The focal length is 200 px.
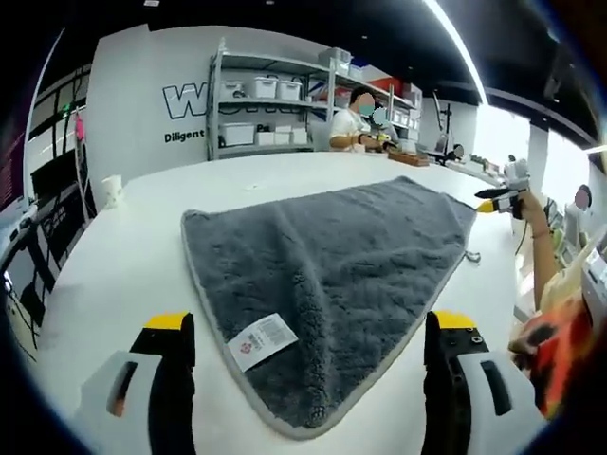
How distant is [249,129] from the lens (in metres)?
2.144

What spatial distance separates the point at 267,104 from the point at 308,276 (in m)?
2.926

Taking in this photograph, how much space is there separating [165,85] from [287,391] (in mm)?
2877

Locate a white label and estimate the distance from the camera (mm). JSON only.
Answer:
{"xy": [263, 339], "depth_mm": 137}

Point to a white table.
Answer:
(114, 275)

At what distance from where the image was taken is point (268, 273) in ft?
0.679

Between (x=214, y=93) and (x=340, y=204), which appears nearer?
(x=340, y=204)

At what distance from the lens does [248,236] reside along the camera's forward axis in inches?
10.24

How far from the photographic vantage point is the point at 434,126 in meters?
4.424

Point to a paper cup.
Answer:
(113,190)

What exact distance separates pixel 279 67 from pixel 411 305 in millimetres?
2938

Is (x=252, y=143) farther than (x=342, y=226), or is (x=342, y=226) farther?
(x=252, y=143)

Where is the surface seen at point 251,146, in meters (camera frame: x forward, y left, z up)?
(2.189, 0.664, 0.956)

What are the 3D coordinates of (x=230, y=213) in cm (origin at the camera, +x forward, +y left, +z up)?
(32.7, 13.2, 2.3)

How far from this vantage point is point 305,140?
105.27 inches

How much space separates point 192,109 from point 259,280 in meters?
2.676

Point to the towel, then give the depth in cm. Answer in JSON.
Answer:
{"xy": [323, 257], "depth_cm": 24.1}

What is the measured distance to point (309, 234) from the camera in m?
0.283

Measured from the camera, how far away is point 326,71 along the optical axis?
213.0 centimetres

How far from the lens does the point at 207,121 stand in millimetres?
2092

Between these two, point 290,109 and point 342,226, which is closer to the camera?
point 342,226
